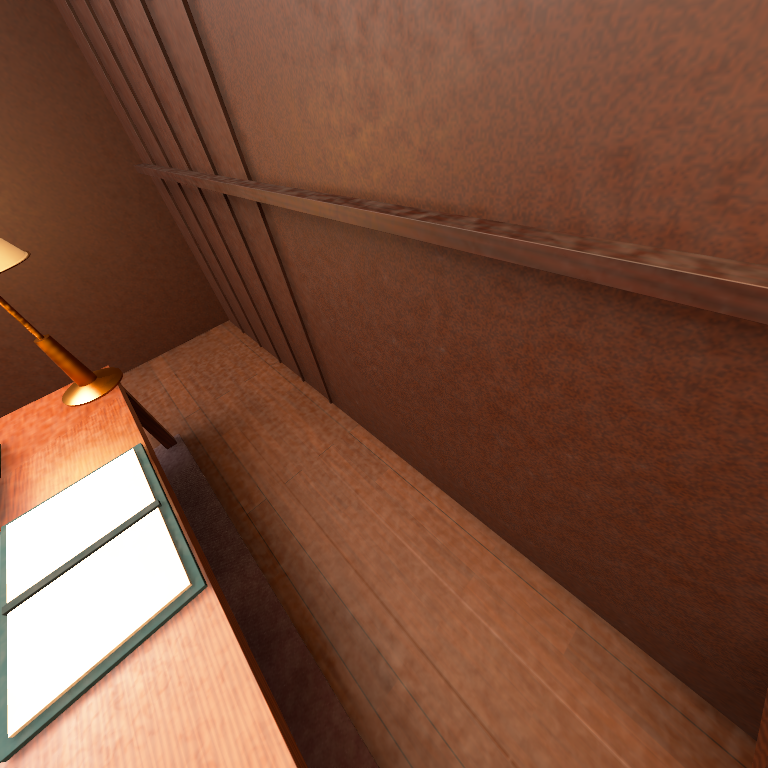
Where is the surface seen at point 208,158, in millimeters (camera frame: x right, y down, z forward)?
(-902, -1158, 1634)

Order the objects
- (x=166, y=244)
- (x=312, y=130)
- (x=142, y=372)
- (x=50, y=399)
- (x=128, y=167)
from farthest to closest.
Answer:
(x=142, y=372)
(x=166, y=244)
(x=128, y=167)
(x=50, y=399)
(x=312, y=130)

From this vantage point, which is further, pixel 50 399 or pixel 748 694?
pixel 50 399

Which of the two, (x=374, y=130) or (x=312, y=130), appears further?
(x=312, y=130)

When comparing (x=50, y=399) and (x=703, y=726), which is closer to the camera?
(x=703, y=726)

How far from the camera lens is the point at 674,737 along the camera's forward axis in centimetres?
116.8

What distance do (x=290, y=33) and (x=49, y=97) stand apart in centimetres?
270.1

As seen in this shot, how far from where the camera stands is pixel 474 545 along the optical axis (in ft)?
5.613

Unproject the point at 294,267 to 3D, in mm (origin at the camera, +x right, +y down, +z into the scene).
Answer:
(-476, -620, 1692)

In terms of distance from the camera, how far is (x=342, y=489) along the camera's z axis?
2.044 metres

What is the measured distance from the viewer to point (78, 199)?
254.0cm

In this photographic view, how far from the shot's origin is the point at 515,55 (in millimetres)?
564

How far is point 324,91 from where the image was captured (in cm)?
90.7

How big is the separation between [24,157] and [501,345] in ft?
11.614

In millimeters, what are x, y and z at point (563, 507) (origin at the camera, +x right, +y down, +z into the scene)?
(668, 460, 1184)

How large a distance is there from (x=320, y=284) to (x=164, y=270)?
249.4 cm

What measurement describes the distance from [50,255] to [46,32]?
1.448 meters

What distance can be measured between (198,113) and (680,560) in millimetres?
2571

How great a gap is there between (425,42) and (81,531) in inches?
72.51

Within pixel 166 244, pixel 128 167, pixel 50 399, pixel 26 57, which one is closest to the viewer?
pixel 50 399

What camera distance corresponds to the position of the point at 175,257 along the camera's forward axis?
3.154 m

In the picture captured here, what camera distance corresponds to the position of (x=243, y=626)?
1574mm

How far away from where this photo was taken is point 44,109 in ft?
7.356
